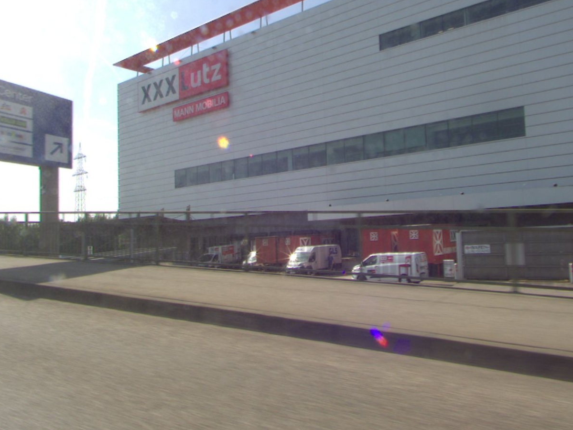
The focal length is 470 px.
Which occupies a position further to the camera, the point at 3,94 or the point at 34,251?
the point at 34,251

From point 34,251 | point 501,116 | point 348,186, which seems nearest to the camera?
point 34,251

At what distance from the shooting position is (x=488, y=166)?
130 feet

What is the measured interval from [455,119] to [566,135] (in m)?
8.91

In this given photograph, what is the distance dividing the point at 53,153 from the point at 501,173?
117 ft

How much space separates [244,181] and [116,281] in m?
48.6

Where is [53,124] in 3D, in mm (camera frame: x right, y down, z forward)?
(-6684, -2496, 13518)

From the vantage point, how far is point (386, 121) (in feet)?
149

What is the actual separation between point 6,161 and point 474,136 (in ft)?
121

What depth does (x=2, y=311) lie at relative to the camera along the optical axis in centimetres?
701

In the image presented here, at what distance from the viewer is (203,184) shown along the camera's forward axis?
60955 millimetres

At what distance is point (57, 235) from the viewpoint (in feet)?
44.5

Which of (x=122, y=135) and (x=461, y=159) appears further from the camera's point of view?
(x=122, y=135)

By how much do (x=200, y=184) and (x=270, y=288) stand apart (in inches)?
2163

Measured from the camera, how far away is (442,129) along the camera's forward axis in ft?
142

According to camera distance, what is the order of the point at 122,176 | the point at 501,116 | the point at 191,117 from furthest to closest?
the point at 122,176, the point at 191,117, the point at 501,116

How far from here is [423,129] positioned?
142ft

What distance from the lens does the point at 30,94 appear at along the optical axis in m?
13.0

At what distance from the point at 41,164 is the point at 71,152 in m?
1.01

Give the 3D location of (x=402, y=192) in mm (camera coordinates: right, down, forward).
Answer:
(10992, -2001, 44359)

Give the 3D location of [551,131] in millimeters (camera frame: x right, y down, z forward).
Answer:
(21060, -6384, 36846)

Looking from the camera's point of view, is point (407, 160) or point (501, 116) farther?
point (407, 160)

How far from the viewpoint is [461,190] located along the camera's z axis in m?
41.0
